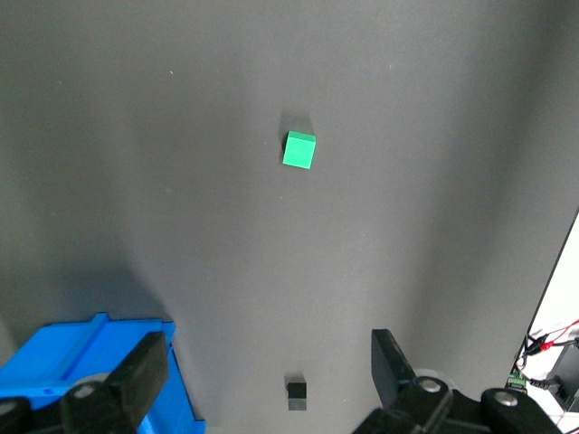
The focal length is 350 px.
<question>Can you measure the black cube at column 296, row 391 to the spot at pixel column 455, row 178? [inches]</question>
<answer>18.6 inches.</answer>
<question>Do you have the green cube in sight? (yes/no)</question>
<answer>Yes.</answer>
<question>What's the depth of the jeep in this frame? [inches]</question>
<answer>Not in frame.</answer>
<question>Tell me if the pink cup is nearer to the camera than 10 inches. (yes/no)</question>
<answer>Pink cup not visible.</answer>
